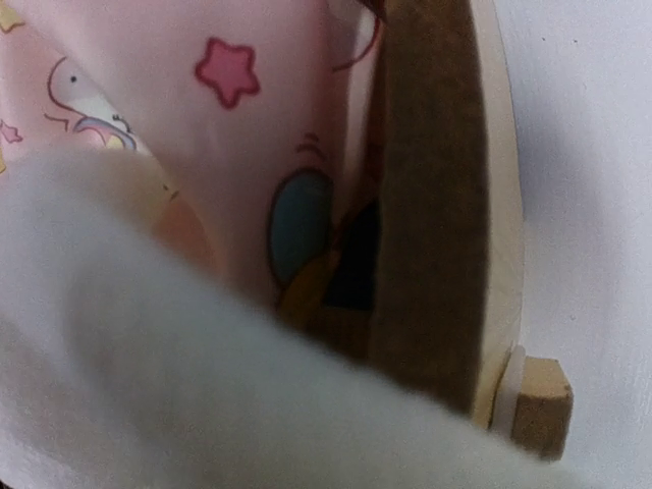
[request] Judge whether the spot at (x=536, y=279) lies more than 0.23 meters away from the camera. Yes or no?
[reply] no
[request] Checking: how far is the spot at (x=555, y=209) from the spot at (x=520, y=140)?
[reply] 0.031 meters
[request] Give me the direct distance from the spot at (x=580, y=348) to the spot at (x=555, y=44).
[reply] 0.125 meters
